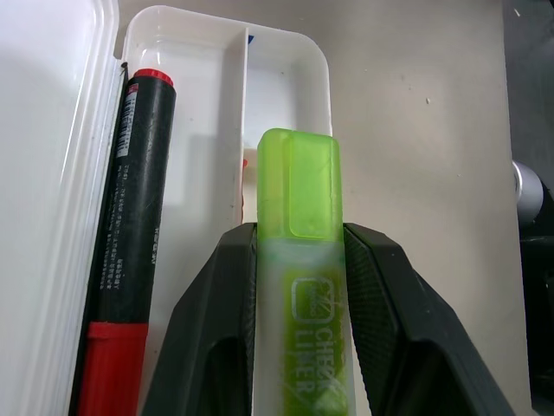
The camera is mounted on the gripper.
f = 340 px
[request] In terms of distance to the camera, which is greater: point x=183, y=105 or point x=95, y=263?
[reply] Point x=183, y=105.
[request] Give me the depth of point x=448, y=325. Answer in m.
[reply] 0.060m.
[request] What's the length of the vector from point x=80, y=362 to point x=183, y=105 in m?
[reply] 0.099m.
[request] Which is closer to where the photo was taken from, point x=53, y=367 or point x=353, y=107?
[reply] Point x=53, y=367.
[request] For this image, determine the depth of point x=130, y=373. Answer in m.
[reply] 0.105m.
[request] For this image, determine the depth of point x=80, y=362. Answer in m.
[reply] 0.104m.
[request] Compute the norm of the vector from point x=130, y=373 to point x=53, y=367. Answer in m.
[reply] 0.023m.
